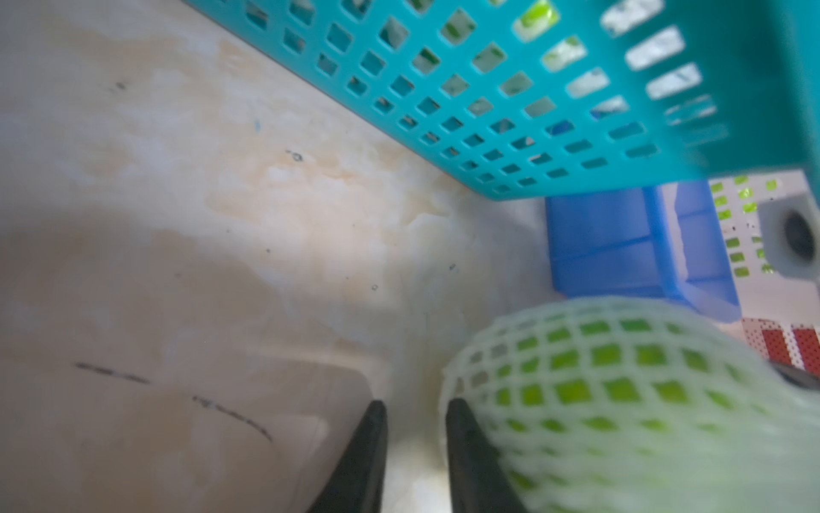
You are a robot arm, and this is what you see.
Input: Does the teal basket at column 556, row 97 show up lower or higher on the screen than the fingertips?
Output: Higher.
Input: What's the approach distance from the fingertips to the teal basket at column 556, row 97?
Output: 2.8 centimeters.
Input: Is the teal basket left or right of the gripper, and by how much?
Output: Right 4.0 centimeters.
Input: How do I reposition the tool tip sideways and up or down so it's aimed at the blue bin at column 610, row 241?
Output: Right 10.4 centimeters, up 2.5 centimeters.
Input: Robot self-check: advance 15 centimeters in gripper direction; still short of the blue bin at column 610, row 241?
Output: No.
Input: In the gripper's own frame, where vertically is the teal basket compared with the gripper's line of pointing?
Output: Up 8.8 centimeters.
